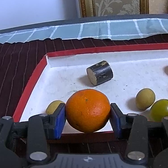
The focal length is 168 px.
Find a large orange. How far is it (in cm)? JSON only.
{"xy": [87, 110], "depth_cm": 13.2}
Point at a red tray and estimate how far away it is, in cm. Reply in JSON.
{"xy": [29, 87], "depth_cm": 24.7}
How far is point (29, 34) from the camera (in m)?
0.556
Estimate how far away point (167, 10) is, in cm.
99.6
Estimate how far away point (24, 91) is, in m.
0.233
